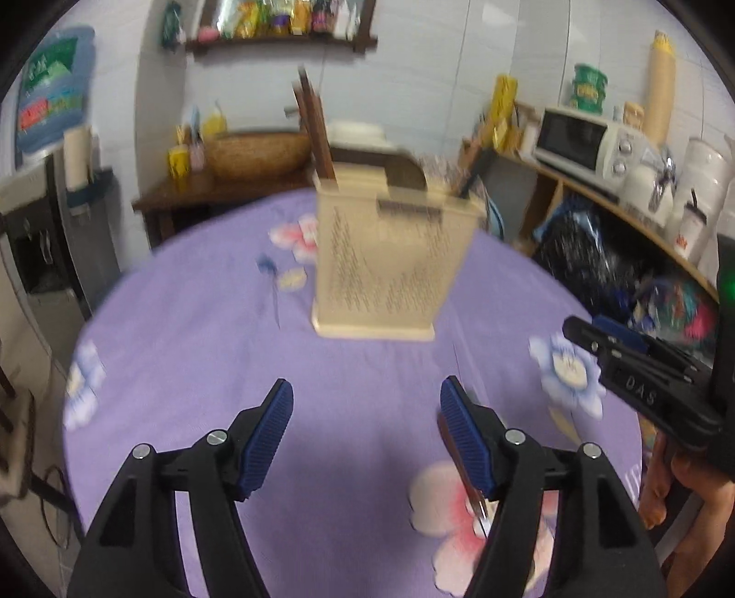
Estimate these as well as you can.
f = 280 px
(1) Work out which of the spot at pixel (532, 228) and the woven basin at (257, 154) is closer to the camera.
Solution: The woven basin at (257, 154)
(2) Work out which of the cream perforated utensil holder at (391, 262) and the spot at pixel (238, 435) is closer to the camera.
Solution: The spot at pixel (238, 435)
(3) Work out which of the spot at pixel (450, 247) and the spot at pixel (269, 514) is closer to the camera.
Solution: The spot at pixel (269, 514)
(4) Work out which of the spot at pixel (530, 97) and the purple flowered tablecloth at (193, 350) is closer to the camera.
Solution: The purple flowered tablecloth at (193, 350)
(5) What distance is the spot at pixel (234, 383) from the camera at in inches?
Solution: 8.9 inches
